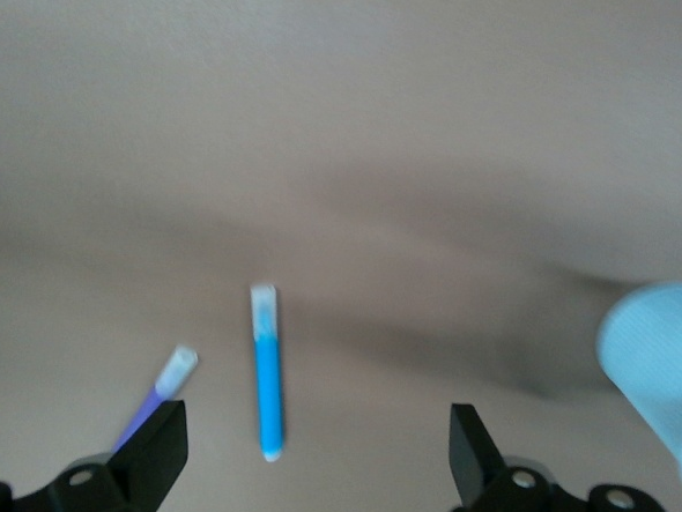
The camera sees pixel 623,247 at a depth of 25.5 centimetres.
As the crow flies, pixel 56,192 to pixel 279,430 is 21.4 centimetres.
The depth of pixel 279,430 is 31.7 centimetres.
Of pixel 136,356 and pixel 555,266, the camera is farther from pixel 136,356.
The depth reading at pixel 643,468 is 30.2 centimetres.
